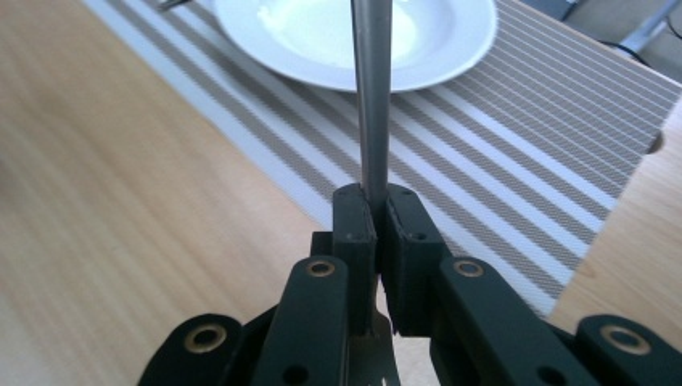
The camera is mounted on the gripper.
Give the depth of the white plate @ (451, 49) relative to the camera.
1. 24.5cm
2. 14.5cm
1.
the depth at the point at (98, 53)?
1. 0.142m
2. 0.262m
2.
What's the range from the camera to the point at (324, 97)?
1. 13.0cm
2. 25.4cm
2.
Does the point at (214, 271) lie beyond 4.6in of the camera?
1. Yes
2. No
1.
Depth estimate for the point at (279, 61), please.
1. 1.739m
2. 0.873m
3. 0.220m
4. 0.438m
3.
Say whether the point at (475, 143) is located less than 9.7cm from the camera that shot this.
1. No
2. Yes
1.
